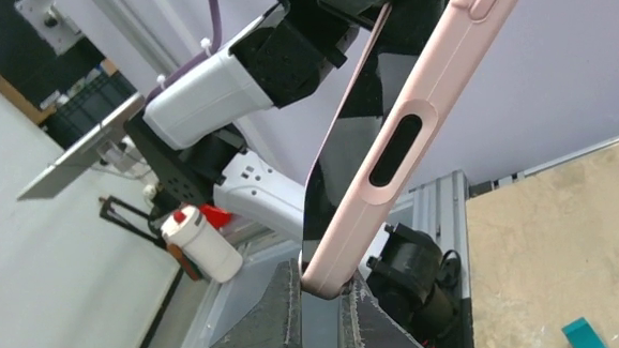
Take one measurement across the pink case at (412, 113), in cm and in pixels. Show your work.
Actual size ≈ 1.1 cm
Endpoints: (395, 103), (438, 129)
Size in the image = √((438 − 395)² + (129 − 103)²) = 50 px
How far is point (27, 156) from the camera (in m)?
2.56
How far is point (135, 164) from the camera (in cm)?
116.3
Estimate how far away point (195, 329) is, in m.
0.92
